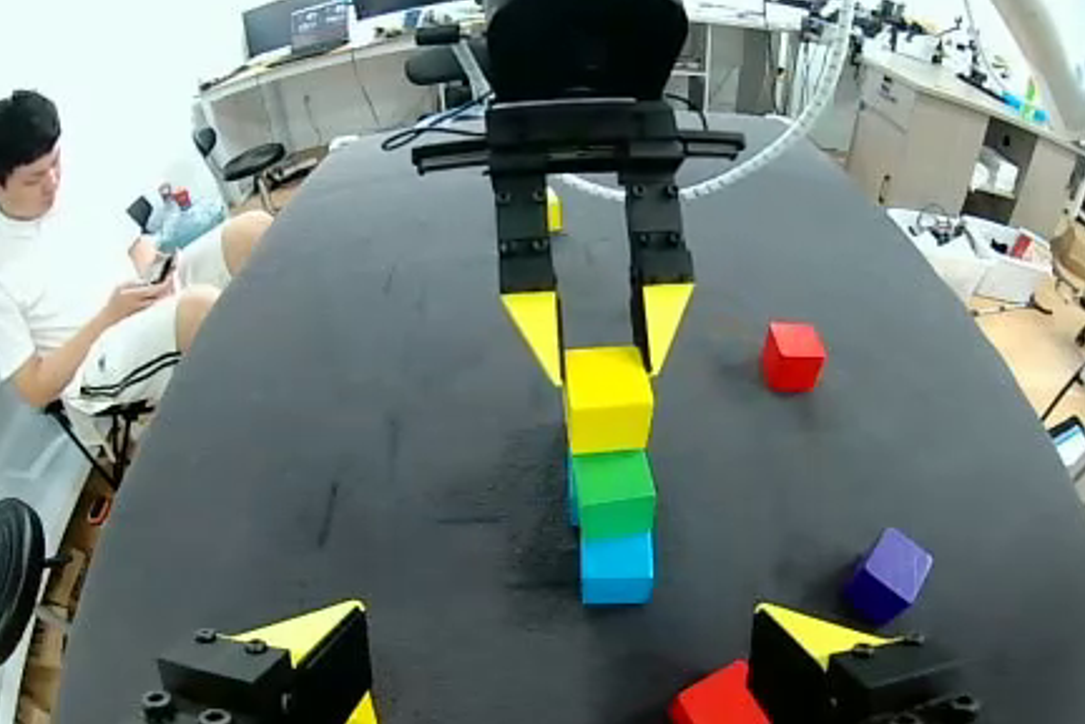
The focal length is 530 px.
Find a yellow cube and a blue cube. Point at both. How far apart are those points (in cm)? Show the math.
Yellow cube: at (609, 393), depth ≈ 19.5 cm
Blue cube: at (619, 564), depth ≈ 21.1 cm
Difference across the image ≈ 6.9 cm
Depth difference = 21.1 − 19.5 = 1.6 cm
Straight-line distance = √(difference across the image² + depth difference²) = √(6.9² + 1.6²) = 7.1 cm
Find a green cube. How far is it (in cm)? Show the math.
Pixel: (614, 483)
Opposite edges: (610, 454), (619, 537)
Size in the image = √((619 − 610)² + (537 − 454)²) = 83 px
Physical size ≈ 3.4 cm
Depth = focal length × physical size / size in the image = 530 × 3.4 / 83 = 21.7 cm
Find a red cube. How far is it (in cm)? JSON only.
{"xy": [792, 355], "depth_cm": 28.8}
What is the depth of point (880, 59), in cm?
142.1
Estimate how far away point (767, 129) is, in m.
0.624
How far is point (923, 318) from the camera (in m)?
0.356
